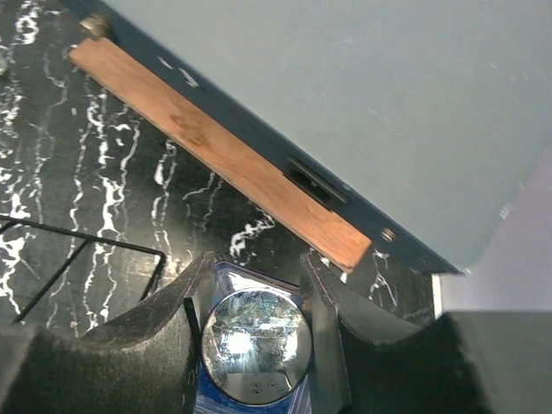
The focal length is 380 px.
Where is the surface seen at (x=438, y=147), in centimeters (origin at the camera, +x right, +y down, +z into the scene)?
(6.9, -2.5, 16.1)

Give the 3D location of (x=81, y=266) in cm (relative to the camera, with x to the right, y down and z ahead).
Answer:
(-21.4, 6.5, 40.3)

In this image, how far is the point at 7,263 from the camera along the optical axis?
390mm

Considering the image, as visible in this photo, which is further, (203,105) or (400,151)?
(203,105)

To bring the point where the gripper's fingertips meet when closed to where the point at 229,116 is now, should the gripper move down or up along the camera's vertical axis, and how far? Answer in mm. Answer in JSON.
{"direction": "up", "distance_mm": 63}

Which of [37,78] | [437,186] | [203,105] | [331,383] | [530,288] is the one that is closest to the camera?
[331,383]

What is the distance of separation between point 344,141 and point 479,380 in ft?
0.430

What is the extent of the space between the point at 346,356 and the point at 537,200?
39.4cm

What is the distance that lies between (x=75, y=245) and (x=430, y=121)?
0.388 metres

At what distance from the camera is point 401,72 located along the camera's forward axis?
0.166 m

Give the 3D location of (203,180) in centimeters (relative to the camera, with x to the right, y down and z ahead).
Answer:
(-8.8, -3.2, 45.5)

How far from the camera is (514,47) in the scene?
0.577 ft

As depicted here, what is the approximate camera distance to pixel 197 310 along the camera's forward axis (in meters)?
0.096

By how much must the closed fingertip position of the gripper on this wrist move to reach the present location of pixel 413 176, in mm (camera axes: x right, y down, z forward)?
(63, -33, 8)

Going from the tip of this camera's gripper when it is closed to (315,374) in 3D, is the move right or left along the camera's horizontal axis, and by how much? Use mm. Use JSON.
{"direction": "right", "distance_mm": 17}

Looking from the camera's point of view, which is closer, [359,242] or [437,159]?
[437,159]

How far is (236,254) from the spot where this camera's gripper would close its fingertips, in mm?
293

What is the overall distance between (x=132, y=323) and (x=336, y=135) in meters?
0.111

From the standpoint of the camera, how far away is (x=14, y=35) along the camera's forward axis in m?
0.465

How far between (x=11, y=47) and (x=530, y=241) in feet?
2.094

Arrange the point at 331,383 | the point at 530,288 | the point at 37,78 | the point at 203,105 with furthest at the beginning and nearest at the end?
1. the point at 37,78
2. the point at 530,288
3. the point at 203,105
4. the point at 331,383

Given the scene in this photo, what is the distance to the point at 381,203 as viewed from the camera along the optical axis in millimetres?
153

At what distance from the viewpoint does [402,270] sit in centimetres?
46.8

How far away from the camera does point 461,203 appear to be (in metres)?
0.157

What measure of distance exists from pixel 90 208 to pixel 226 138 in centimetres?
17.9

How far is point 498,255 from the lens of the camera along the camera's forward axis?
1.359 feet
